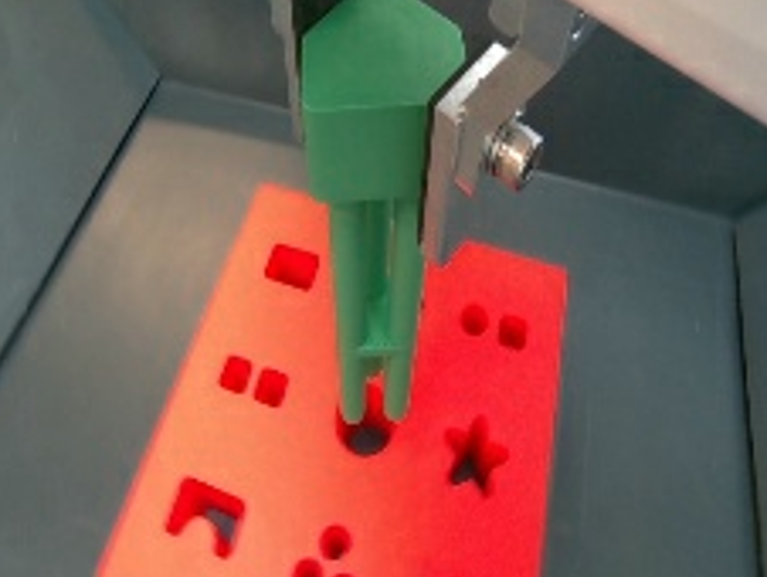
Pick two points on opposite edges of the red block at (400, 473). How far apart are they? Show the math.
Actual size ≈ 23.0 cm
Edges: (166, 407), (545, 514)
Size in the image = sqrt((545 - 166)^2 + (514 - 407)^2) = 394 px
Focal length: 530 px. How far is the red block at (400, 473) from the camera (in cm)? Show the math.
Distance from the camera = focal length * actual size / size in the image = 530 * 23.0 / 394 = 30.9 cm
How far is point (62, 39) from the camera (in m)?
0.477
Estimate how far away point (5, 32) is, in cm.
44.5
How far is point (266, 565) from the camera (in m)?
0.288
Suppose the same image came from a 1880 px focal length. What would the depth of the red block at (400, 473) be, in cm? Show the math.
Distance from the camera = focal length * actual size / size in the image = 1880 * 23.0 / 394 = 109.7 cm
